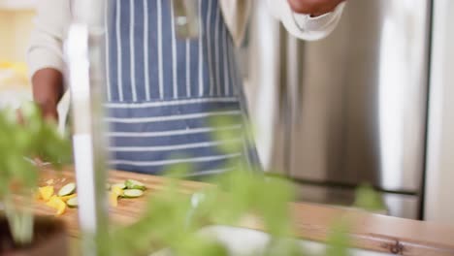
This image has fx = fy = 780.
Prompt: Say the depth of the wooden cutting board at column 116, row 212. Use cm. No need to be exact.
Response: about 179 cm

